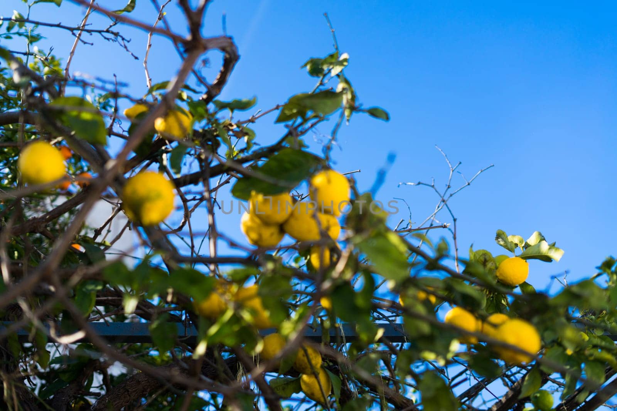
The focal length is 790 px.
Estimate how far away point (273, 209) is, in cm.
102.9
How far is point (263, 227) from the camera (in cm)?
105.4
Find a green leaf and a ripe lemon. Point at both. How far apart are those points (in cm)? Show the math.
Green leaf: pixel (279, 172), depth ~ 101.3 cm
Ripe lemon: pixel (309, 223), depth ~ 102.9 cm
Gap across the image ~ 7.6 cm
Depth gap = 102.9 - 101.3 = 1.6 cm
Straight-line distance = sqrt(gap across the image**2 + depth gap**2) = sqrt(7.6**2 + 1.6**2) = 7.8 cm
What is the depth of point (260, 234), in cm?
105.8
